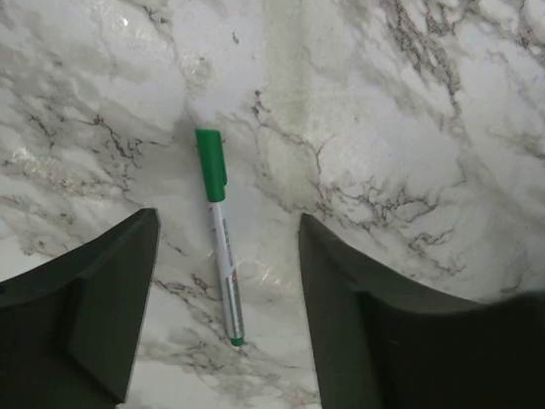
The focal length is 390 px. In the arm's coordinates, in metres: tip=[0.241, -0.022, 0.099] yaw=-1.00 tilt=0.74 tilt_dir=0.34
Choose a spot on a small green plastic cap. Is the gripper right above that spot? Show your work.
Small green plastic cap: at (210, 139)
Where the gripper would land: (200, 184)
Offset right in the picture ≈ 0.005 m
Offset up in the picture ≈ 0.026 m
Picture right, in the arm's axes = (cos(yaw), sin(yaw)) = (cos(-1.00), sin(-1.00)) = (0.540, -0.841)
Picture up, in the arm's axes = (-sin(yaw), cos(yaw)) = (0.841, 0.540)
Move = offset right × picture right + offset up × picture up = 0.005 × (0.540, -0.841) + 0.026 × (0.841, 0.540) = (0.025, 0.010) m
Goal = tip + move = (0.241, -0.022) + (0.025, 0.010) = (0.266, -0.012) m
Length of the move = √(0.025² + 0.010²) = 0.027 m
Lined up (within 0.02 m)? 0.027 ≥ 0.02, so no
